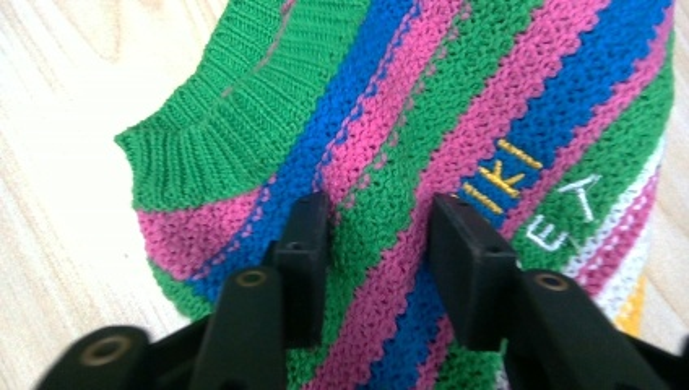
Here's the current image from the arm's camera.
Give me the depth of the spot at (433, 356).
Maybe 8.5 centimetres.
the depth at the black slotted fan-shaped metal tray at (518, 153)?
I'd need a view that shows the black slotted fan-shaped metal tray, and this one doesn't.
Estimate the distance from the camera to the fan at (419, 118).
This photo doesn't show any fan.
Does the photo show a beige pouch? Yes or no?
No
